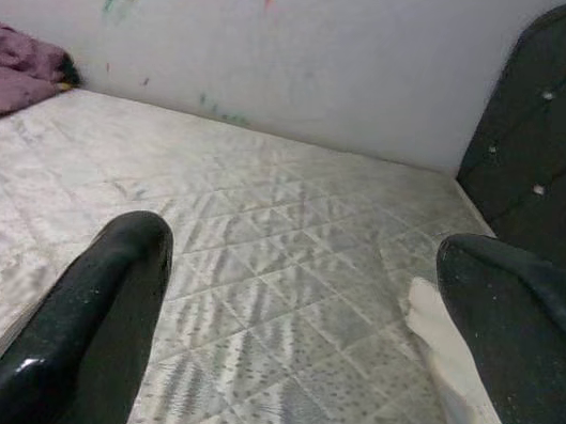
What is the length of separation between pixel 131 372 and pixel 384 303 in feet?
2.43

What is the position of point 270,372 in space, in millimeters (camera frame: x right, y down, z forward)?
(-18, 218, 589)

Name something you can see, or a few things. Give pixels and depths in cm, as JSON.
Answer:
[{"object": "white wall", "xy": [289, 47], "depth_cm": 130.6}]

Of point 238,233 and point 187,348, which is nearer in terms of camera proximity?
point 187,348

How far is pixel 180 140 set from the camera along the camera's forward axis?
120.1cm

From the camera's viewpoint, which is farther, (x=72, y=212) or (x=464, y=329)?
(x=72, y=212)

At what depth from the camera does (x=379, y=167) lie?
1.35m

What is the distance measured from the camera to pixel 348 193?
1144 mm

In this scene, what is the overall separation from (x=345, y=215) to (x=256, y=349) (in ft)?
1.61

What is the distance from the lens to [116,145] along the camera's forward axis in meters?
1.08

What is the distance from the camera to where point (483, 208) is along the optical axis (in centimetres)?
119.3

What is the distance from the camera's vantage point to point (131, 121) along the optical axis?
1.24 meters

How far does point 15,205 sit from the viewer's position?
2.579ft

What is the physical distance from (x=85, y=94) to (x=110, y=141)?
35.4 centimetres

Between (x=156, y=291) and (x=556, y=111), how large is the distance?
1.12 meters

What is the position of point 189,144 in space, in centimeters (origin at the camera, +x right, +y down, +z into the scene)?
(-25.4, -18.4, 118.7)

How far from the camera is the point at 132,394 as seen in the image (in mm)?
82

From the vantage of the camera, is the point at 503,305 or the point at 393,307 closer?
the point at 503,305
